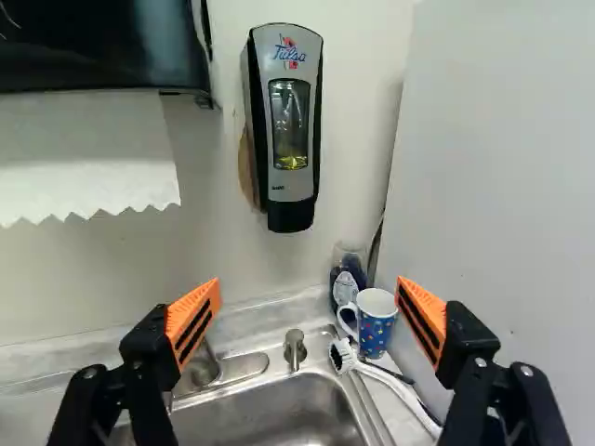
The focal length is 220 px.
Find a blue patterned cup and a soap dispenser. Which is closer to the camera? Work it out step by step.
Blue patterned cup: pixel (375, 322), depth ~ 45.5 cm
Soap dispenser: pixel (292, 130), depth ~ 33.2 cm
Depths: 33.2 < 45.5
Closer: soap dispenser
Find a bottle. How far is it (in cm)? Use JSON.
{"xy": [348, 277], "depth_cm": 51.3}
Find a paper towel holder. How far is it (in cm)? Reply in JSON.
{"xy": [102, 46], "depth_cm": 15.0}
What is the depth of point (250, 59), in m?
0.29
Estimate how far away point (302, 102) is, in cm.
31.9
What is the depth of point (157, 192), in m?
0.23
